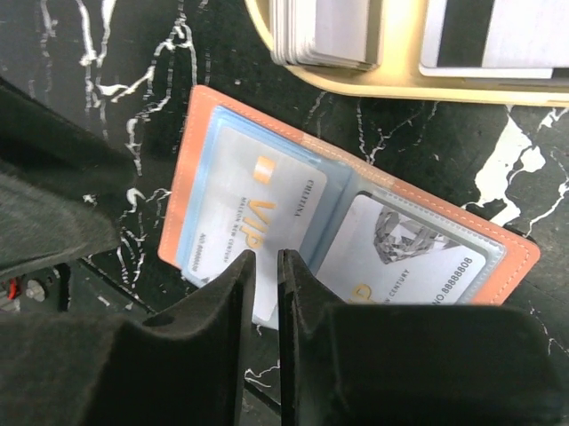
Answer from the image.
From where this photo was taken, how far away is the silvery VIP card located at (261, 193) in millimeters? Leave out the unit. 157
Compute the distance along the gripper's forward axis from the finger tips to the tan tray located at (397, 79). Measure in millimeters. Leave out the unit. 33
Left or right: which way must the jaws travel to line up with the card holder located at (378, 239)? right
